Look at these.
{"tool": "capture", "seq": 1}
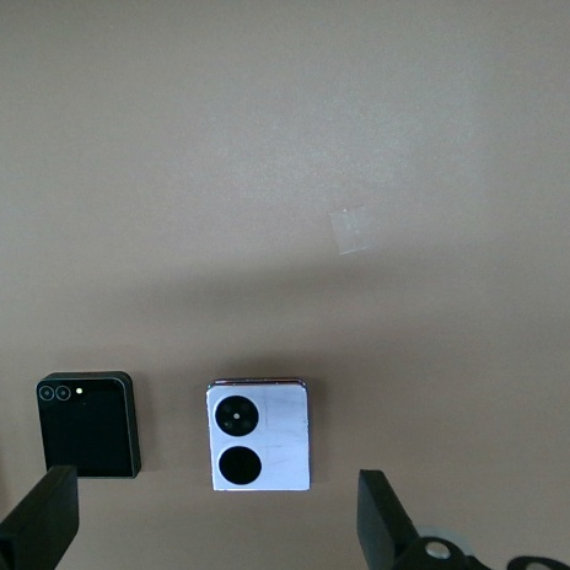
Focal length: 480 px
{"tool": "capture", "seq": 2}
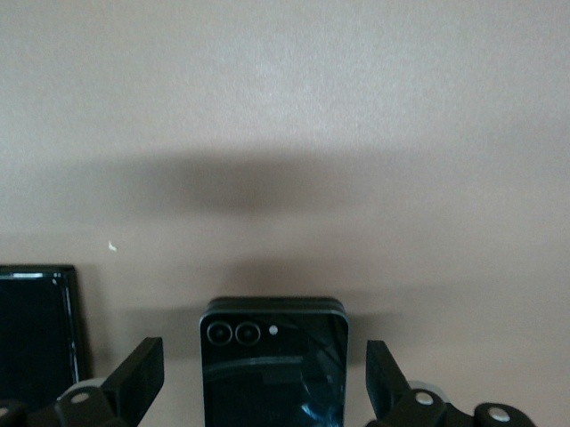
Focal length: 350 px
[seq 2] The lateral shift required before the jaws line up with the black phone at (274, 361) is 0.4 cm to the right.
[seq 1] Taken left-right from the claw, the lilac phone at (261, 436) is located 1.8 cm to the right.
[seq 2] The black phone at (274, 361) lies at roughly 16.6 cm from the camera.
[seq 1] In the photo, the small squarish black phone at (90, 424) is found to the left of the gripper.
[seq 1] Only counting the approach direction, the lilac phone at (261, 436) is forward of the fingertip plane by 18.3 cm.
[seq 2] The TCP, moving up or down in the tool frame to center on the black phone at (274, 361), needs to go 0.8 cm down.
